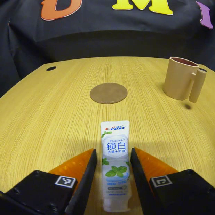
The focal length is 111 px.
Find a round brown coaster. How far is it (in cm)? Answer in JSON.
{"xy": [108, 93], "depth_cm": 26.5}
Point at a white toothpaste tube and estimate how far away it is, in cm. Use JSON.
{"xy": [115, 159], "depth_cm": 13.0}
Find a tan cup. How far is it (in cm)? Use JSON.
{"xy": [181, 79], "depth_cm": 20.5}
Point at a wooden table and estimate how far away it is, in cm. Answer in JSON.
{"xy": [33, 117], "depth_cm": 19.8}
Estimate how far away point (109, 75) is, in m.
0.355
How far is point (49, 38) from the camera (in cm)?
40.7
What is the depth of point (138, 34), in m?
0.445
